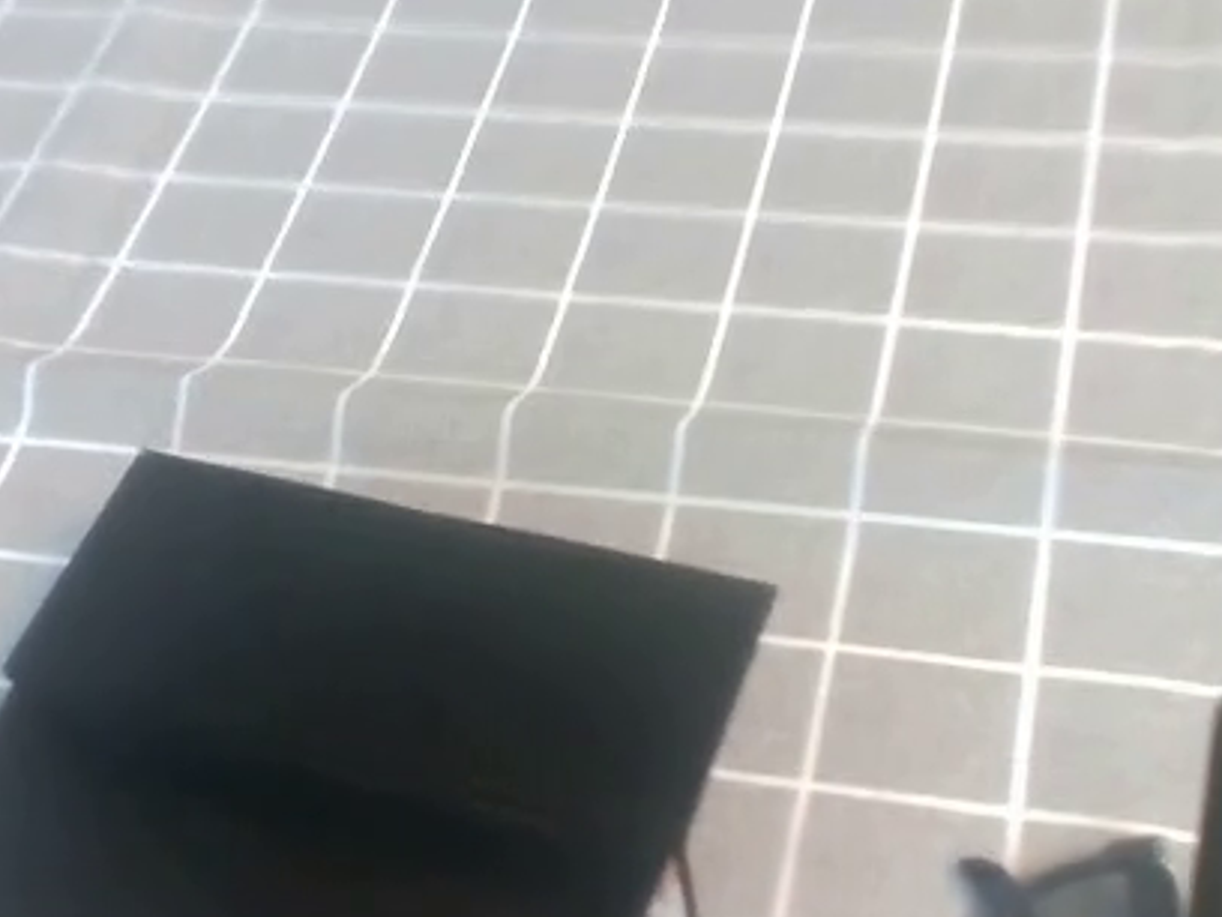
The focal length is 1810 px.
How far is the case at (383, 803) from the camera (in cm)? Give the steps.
Actual span ≈ 16.8 cm
Opposite edges: (7, 677), (697, 909)
Span in the image = √((697 − 7)² + (909 − 677)²) = 728 px
Depth = focal length × actual span / span in the image = 1810 × 16.8 / 728 = 41.8 cm
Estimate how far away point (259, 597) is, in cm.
43.3
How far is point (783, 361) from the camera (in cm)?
51.8
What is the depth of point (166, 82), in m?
0.64
